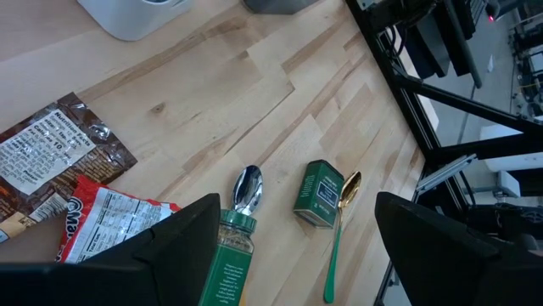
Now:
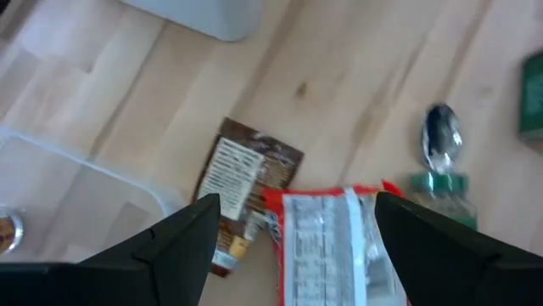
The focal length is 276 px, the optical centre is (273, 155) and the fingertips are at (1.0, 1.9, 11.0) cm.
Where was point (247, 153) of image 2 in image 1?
[78, 136]
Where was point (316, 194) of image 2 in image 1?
[135, 198]
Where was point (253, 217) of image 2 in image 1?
[52, 198]
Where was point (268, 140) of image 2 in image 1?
[107, 134]
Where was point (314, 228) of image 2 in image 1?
[118, 227]
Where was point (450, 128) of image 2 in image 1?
[257, 183]
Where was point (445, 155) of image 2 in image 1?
[247, 205]
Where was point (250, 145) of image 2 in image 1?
[86, 130]
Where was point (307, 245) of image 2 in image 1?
[104, 241]
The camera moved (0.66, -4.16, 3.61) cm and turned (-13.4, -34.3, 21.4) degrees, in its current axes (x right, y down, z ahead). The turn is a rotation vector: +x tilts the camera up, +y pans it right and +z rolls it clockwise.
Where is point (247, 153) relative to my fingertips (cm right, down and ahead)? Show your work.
In image 1: (78, 136)
Lens distortion: small
With the camera's turn undone = (78, 136) rotated by (13.4, 34.3, -21.4) degrees = (259, 112)
Parallax in y = 112 - 153 = -41 px
Pixels from centre = 112 - 155 = -43 px
Depth = (focal length · move down - pixels from centre · move ahead) / parallax = (276 · (-4.16) - (-43) · 3.61) / (-41) = (-1148.16 - (-155.23)) / (-41) = -992.93 / (-41) = 24.2 cm
Right of the camera = (x - centre x) · depth / focal length = (247 - 273) · 24.2 / 276 = -2.3 cm
Down from the camera = (y - centre y) · depth / focal length = (153 - 155) · 24.2 / 276 = -0.2 cm
Offset = (right, down, depth) - fingertips = (-2.3, -0.2, 24.2) - (1.0, 1.9, 11.0) = (-3.3, -2.1, 13.2) cm
Would closing now pinch that exact spot? no
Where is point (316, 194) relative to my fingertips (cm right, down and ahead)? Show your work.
In image 1: (135, 198)
Lens distortion: small
With the camera's turn undone = (135, 198) rotated by (13.4, 34.3, -21.4) degrees = (319, 145)
Parallax in y = 145 - 194 = -49 px
Pixels from centre = 145 - 155 = -10 px
Depth = (focal length · move down - pixels from centre · move ahead) / parallax = (276 · (-4.16) - (-10) · 3.61) / (-49) = (-1148.16 - (-36.1)) / (-49) = -1112.06 / (-49) = 22.7 cm
Right of the camera = (x - centre x) · depth / focal length = (316 - 273) · 22.7 / 276 = 3.5 cm
Down from the camera = (y - centre y) · depth / focal length = (194 - 155) · 22.7 / 276 = 3.2 cm
Offset = (right, down, depth) - fingertips = (3.5, 3.2, 22.7) - (1.0, 1.9, 11.0) = (2.5, 1.3, 11.7) cm
Would closing now pinch that exact spot? no
